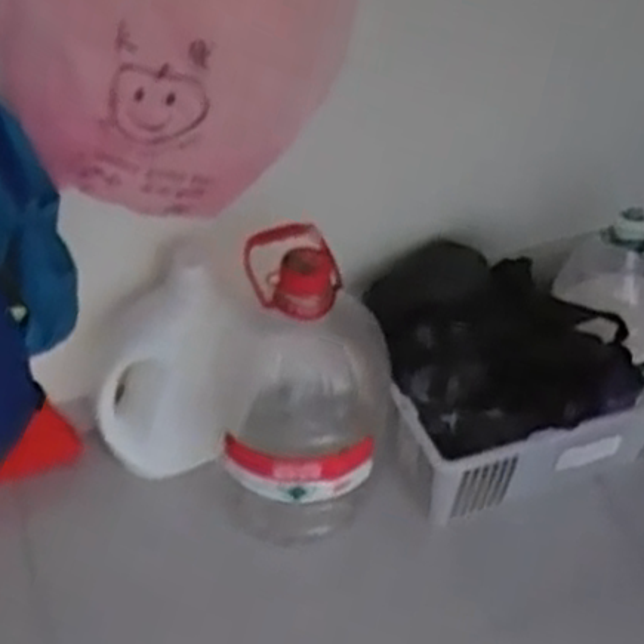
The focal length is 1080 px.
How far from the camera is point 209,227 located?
1.382 metres

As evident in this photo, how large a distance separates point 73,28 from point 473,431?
73.9 centimetres

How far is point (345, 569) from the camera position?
1.591m

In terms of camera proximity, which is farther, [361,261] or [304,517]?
[361,261]

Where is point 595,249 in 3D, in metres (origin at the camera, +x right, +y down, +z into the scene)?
(0.421, -0.113, 1.685)

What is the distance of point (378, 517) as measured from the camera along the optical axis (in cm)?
160.4

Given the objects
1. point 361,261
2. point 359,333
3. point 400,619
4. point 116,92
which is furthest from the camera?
point 361,261

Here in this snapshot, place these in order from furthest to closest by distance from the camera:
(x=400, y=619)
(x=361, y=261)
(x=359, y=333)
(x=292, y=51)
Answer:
(x=361, y=261) → (x=400, y=619) → (x=359, y=333) → (x=292, y=51)

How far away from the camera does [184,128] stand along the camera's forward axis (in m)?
1.182

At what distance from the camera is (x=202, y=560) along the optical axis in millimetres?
1521

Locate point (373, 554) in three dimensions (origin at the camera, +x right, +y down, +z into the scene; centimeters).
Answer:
(7.4, 33.6, 159.2)

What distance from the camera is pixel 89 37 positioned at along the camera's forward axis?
1.089m

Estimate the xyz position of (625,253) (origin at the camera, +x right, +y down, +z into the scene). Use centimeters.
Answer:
(44.8, -10.2, 162.1)

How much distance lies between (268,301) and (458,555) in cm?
52.7

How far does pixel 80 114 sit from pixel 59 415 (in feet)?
1.733

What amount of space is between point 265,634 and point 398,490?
0.273m

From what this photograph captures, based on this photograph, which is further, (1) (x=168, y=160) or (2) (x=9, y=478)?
(2) (x=9, y=478)

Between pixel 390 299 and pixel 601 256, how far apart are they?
0.329 m

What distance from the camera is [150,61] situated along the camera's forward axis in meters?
1.127

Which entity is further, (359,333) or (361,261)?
(361,261)

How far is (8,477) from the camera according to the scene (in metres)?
1.522

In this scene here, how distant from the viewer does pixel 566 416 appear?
1.509 meters

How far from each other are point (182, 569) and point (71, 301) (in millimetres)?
514
